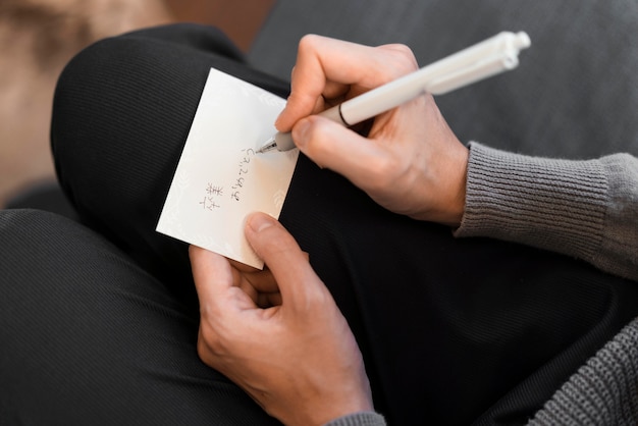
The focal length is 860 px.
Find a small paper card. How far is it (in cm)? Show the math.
Position in the image: (228, 169)
Edges: (210, 249), (247, 84)
Apparent size = sqrt((247 - 210)^2 + (249 - 84)^2) = 169 px
Real size ≈ 8.8 cm
Distance from the camera = focal length * real size / apparent size = 860 * 8.8 / 169 = 44.8 cm
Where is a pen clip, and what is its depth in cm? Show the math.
Position in the image: (473, 72)
Edges: (426, 90), (518, 57)
Apparent size = sqrt((518 - 426)^2 + (90 - 57)^2) = 98 px
Real size ≈ 4.0 cm
Distance from the camera = focal length * real size / apparent size = 860 * 4.0 / 98 = 35.1 cm
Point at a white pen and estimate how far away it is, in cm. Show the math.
Position in the image: (422, 83)
Edges: (257, 150), (530, 42)
Apparent size = sqrt((530 - 257)^2 + (150 - 42)^2) = 294 px
Real size ≈ 12.3 cm
Distance from the camera = focal length * real size / apparent size = 860 * 12.3 / 294 = 36.0 cm
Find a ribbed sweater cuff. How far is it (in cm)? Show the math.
Position in the image: (534, 201)
Edges: (467, 187), (603, 215)
Apparent size = sqrt((603 - 467)^2 + (215 - 187)^2) = 139 px
Real size ≈ 7.4 cm
Distance from the camera = focal length * real size / apparent size = 860 * 7.4 / 139 = 45.8 cm
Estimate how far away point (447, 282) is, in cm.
46.0
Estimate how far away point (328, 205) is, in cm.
45.7
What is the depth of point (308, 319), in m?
0.420
